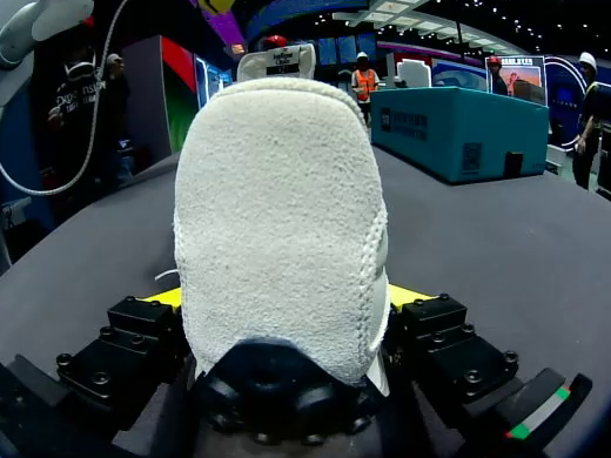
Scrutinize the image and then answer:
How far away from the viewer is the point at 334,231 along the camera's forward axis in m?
0.064

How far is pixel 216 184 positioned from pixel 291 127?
0.025 m

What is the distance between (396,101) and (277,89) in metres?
0.472

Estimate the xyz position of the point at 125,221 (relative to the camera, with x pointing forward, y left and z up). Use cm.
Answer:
(27.6, 24.4, 0.3)

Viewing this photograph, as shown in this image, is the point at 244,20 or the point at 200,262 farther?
the point at 244,20

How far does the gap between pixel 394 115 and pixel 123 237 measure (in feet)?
1.716

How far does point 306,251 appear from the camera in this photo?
6.3cm

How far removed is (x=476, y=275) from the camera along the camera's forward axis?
15.6 cm

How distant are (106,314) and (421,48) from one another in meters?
7.978

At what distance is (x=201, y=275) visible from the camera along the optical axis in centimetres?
6.5

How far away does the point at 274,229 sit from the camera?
0.063m

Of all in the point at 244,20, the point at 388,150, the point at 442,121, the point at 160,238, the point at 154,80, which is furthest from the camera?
the point at 244,20

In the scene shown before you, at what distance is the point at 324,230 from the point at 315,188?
0.011 metres

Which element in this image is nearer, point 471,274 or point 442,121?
point 471,274

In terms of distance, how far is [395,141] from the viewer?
48.3 centimetres

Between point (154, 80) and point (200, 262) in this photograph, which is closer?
point (200, 262)

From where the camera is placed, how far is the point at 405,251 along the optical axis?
0.197 m

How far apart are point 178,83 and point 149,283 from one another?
513.2 centimetres

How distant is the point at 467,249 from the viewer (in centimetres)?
18.6

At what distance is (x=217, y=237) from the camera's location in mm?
64

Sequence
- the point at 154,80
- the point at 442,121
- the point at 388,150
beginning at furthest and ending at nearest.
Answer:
the point at 154,80 → the point at 388,150 → the point at 442,121

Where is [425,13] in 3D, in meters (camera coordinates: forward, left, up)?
(4.328, -3.557, 5.729)

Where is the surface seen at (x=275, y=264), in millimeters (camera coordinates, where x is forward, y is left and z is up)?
(63, 7, -9)
